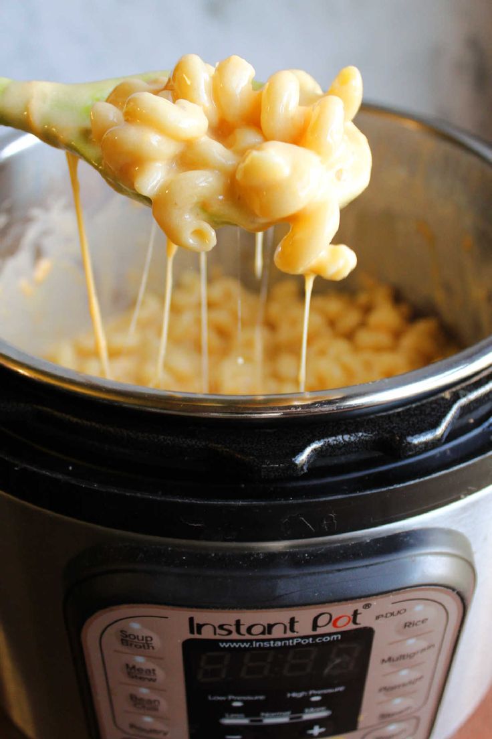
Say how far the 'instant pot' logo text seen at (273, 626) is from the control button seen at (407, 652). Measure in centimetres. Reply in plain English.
Close to 6.1 centimetres.
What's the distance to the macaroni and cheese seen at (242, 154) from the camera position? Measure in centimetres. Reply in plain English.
Around 44.1 centimetres.
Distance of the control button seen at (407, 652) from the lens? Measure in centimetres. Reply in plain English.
It's roughly 47.0 centimetres from the lens.
